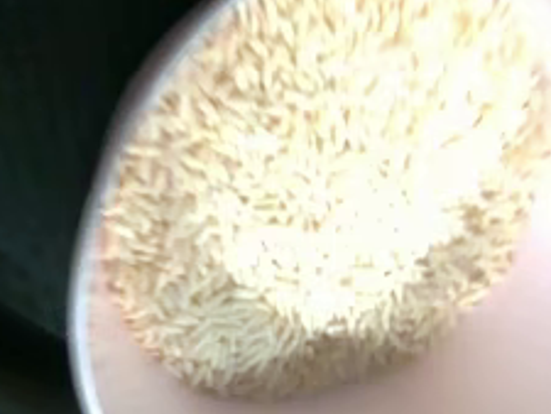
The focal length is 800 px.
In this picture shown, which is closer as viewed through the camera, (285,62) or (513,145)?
(285,62)

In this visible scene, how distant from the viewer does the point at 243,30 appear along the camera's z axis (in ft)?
0.445

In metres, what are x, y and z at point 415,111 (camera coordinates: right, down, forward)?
(0.026, -0.018, 0.155)

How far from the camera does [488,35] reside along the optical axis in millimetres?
153

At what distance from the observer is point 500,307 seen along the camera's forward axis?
175 mm

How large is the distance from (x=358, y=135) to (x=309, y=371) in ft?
0.175

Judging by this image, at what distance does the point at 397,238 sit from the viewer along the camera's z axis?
167 mm

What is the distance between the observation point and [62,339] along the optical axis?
0.163 m

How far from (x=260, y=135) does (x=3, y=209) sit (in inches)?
2.01

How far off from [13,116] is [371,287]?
8.0cm

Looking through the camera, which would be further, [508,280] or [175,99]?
[508,280]

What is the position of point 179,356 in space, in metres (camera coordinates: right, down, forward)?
(-0.019, 0.030, 0.159)

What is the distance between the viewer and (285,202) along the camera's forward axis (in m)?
0.153

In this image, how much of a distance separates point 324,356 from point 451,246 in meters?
0.036

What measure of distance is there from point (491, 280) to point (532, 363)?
0.063ft

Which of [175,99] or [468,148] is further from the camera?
[468,148]

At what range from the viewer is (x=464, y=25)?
150 millimetres

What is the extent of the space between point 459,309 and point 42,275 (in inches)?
3.53

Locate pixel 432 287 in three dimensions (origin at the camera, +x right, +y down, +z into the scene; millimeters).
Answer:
(33, 18, 175)

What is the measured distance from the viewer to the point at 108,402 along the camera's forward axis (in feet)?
0.418

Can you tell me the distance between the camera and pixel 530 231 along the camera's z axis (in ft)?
0.564
